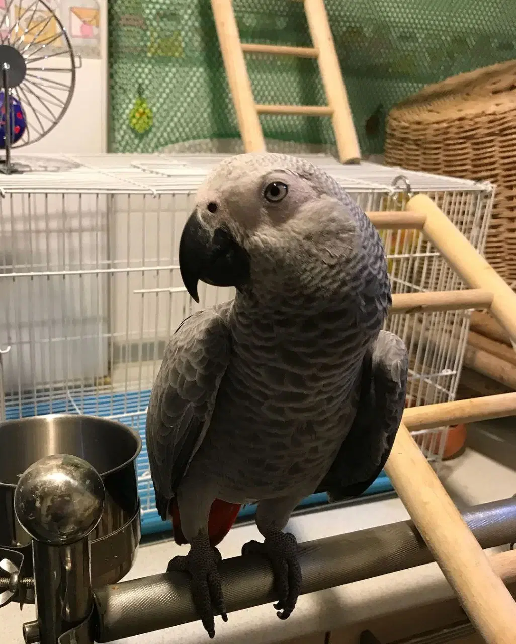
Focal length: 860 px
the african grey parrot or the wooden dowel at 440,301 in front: african grey parrot
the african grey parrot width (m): 0.139
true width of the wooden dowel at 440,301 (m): 0.014
